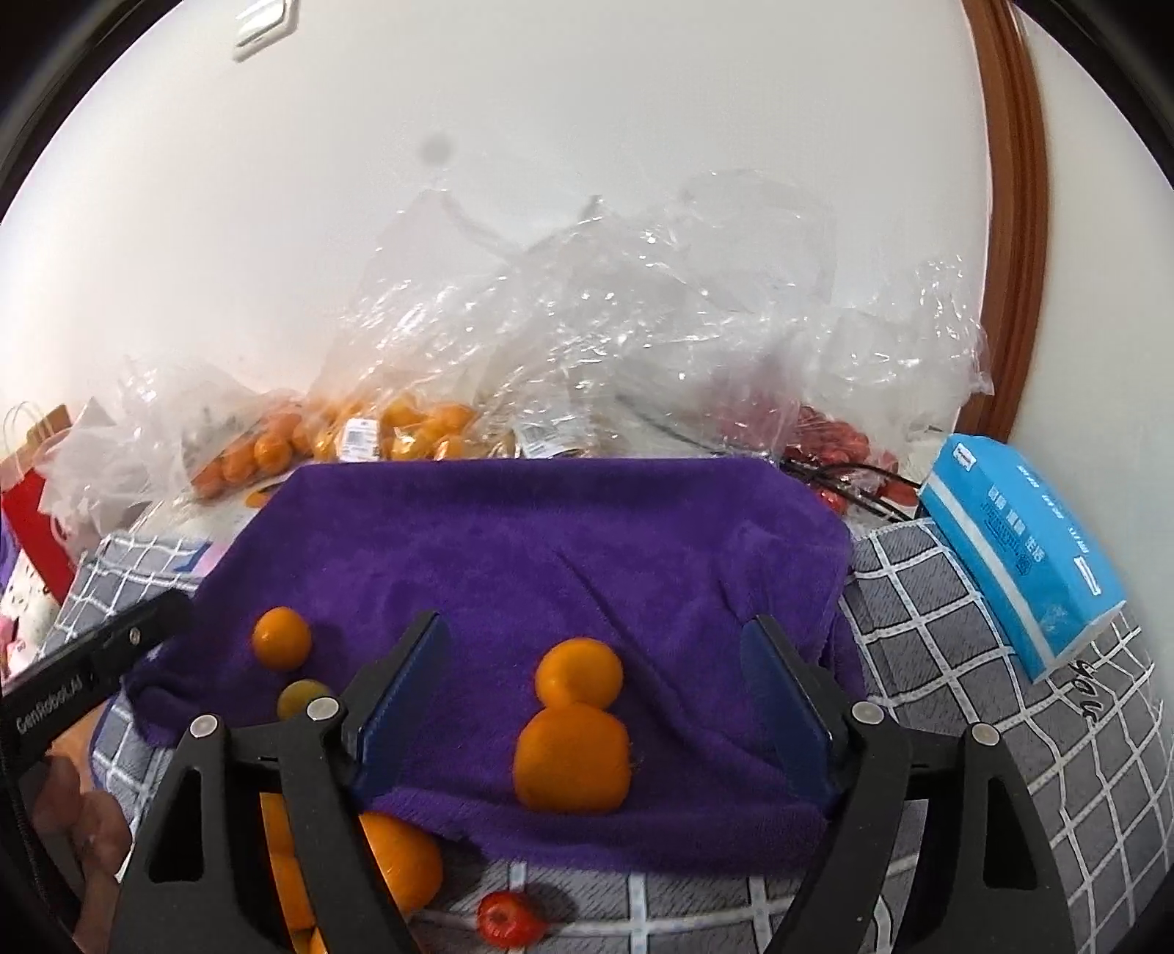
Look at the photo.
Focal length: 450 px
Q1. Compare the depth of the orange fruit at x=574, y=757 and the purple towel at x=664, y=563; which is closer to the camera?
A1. The orange fruit.

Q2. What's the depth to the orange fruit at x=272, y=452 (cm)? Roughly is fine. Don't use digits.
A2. Thirty-five centimetres.

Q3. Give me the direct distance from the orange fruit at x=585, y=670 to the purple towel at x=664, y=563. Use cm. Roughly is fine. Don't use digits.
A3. Ten centimetres.

